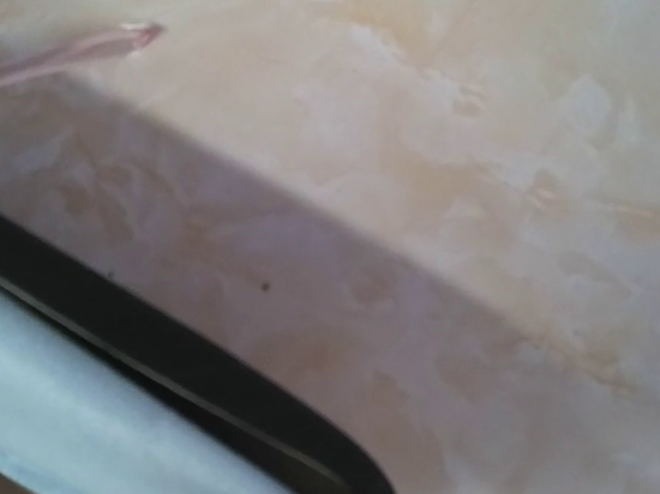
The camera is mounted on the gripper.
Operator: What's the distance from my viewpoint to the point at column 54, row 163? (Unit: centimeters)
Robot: ~15.0 cm
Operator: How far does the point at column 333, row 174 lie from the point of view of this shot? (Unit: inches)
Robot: ~5.8 in
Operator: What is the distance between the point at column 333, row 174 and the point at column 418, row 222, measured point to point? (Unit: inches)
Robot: ~0.9 in
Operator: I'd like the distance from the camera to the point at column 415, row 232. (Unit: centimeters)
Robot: ~14.6 cm
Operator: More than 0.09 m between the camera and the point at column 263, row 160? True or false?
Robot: True
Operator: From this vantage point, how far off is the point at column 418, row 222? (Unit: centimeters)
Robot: ~14.7 cm
